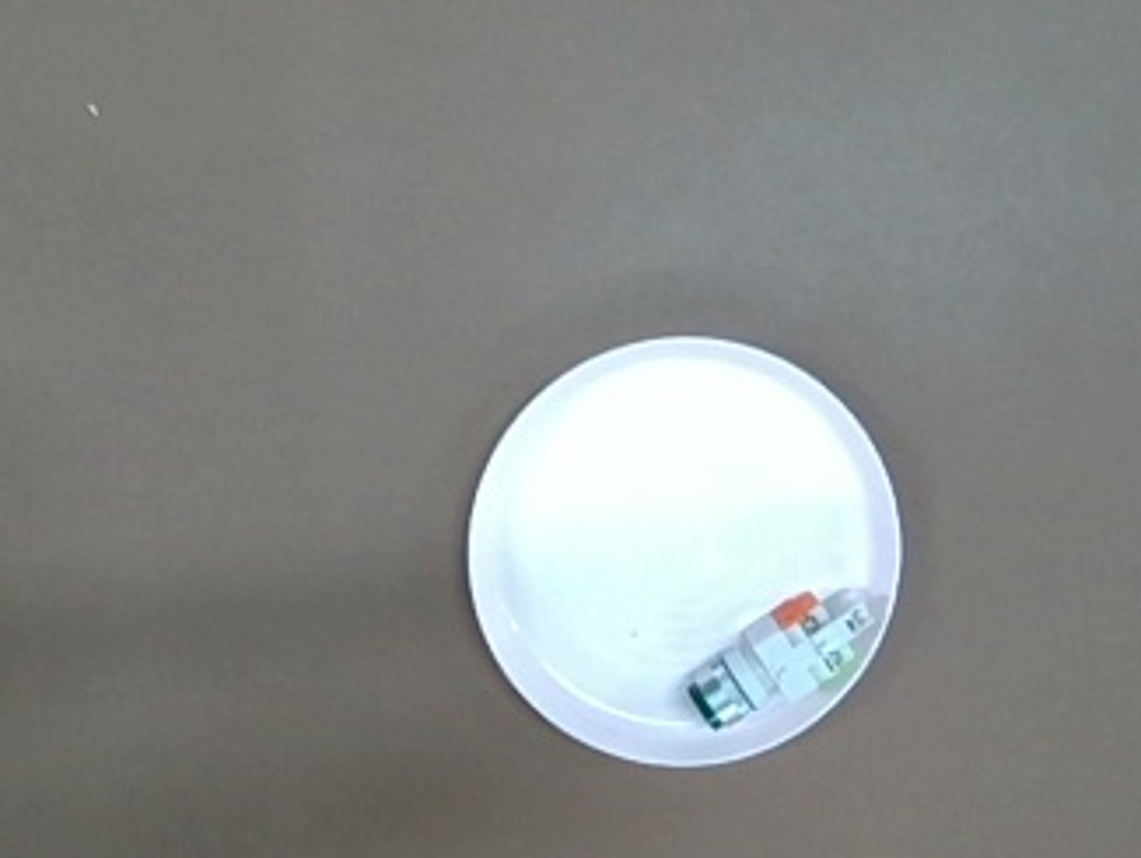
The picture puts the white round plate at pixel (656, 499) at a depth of 59 cm.
